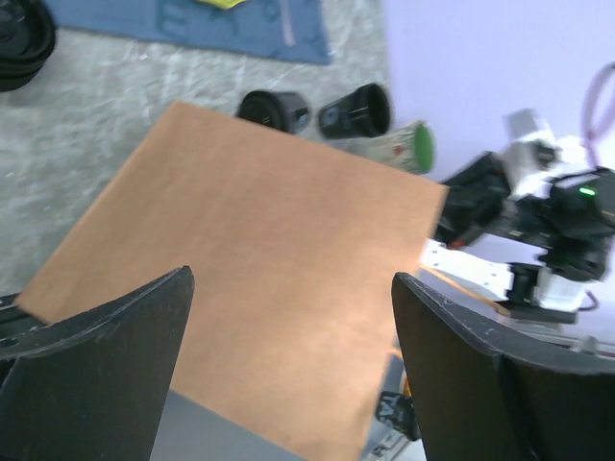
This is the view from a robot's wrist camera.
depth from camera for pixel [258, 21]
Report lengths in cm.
~59.5cm
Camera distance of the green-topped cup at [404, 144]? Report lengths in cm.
~74.6cm
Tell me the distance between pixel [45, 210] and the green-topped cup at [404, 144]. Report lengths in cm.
~60.7cm
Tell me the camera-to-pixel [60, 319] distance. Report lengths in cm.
~31.9cm
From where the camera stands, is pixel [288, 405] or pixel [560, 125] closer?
pixel [288, 405]
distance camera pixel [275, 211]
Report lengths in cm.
~33.9cm
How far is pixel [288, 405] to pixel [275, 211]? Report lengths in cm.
~16.1cm
